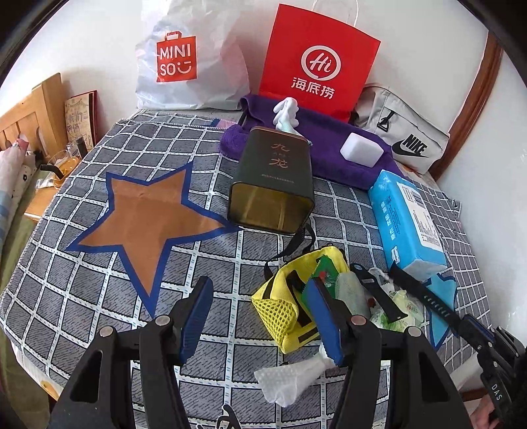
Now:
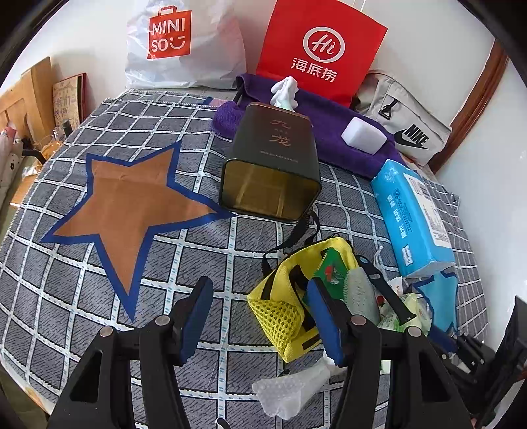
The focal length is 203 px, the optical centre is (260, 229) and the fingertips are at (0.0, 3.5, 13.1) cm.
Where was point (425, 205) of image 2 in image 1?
[415, 211]
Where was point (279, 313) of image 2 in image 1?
[277, 310]
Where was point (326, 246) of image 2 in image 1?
[320, 254]
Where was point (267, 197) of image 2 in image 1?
[269, 213]
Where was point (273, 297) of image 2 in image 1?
[273, 296]
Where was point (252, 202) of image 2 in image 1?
[256, 218]
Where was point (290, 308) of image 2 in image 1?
[286, 305]
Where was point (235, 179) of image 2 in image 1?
[240, 197]
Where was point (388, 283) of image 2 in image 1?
[381, 287]
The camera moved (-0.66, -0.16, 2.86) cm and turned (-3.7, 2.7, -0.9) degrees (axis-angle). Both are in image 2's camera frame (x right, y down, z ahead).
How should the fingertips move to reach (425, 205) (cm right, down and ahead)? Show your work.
In image 1: (415, 211)
Lens distortion: too large to triangulate
Depth ~ 20.1 cm
Right of the camera ~ 21.7 cm
Down from the camera ~ -3.1 cm
Offset = (right, down, depth) - fingertips = (21.7, -3.1, 20.1) - (0.0, 3.5, 13.1) = (21.7, -6.6, 7.0) cm
Is that point where the fingertips would close? no
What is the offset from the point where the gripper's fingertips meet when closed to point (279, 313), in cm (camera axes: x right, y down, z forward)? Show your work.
In image 1: (277, 310)
Lens distortion: small
Corrected for the turn = (277, 310) rotated by (3.7, -2.7, 0.9) degrees = (266, 295)
Disparity in y = 295 - 313 = -18 px
Pixels from centre = 295 - 229 = 66 px
Depth = (focal length * move down - pixels from centre * move ahead) / disparity = (203 * (-0.16) - 66 * 2.86) / (-18) = (-32.48 - 188.76) / (-18) = -221.24 / (-18) = 12.3 cm
Right of the camera ~ 1.2 cm
Down from the camera ~ 5.4 cm
Offset = (right, down, depth) - fingertips = (1.2, 5.4, 12.3) - (0.0, 3.5, 13.1) = (1.2, 1.9, -0.8) cm
Is that point where the fingertips would close? maybe
